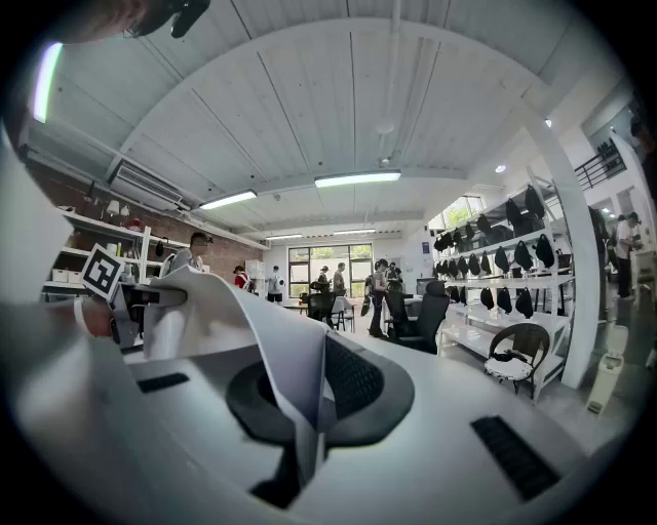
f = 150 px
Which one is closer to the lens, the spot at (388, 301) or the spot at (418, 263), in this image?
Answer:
spot at (388, 301)
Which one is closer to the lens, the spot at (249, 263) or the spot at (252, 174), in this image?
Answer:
spot at (252, 174)
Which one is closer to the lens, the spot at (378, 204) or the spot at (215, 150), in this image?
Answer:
spot at (215, 150)
